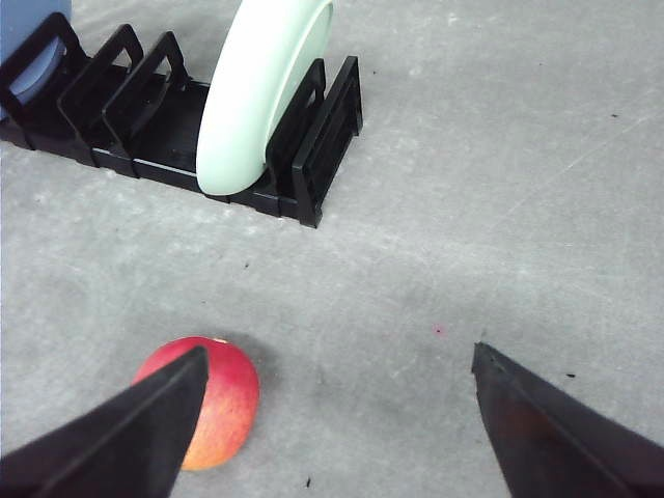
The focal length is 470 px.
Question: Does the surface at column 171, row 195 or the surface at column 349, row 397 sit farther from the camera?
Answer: surface at column 171, row 195

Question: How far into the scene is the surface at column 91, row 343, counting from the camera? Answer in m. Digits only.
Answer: 0.358

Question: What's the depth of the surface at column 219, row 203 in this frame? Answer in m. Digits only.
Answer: 0.415

